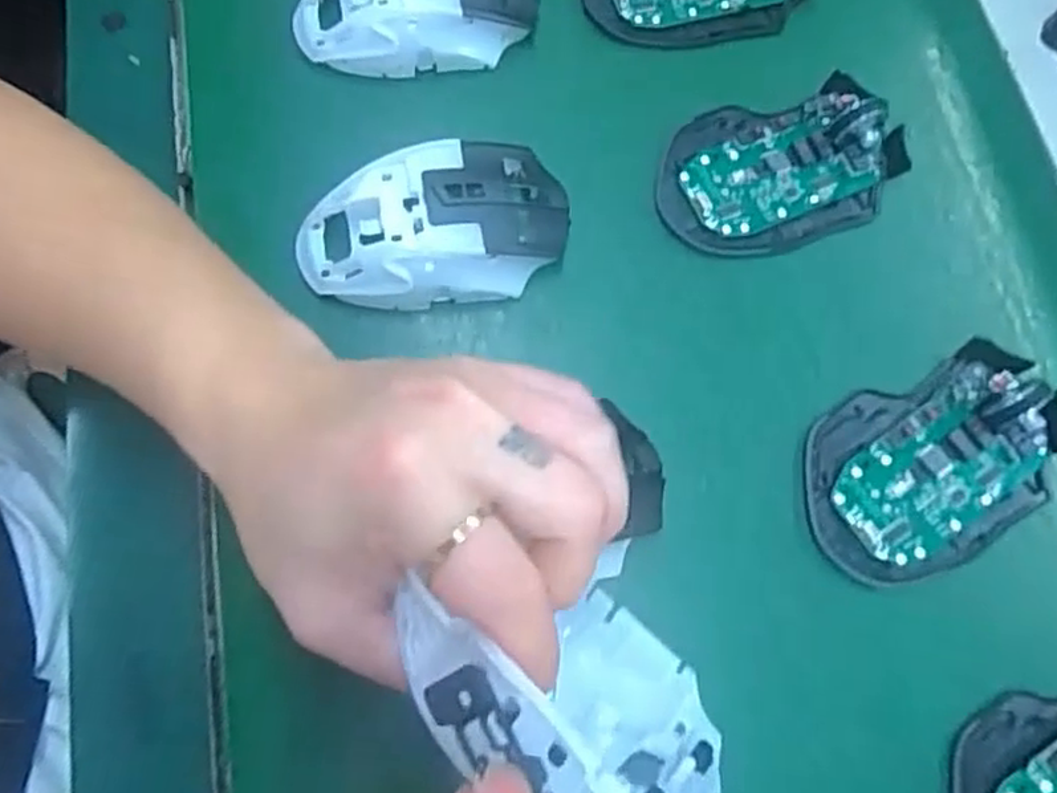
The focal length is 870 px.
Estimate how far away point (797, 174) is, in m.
0.39
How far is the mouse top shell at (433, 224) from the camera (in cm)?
37.5
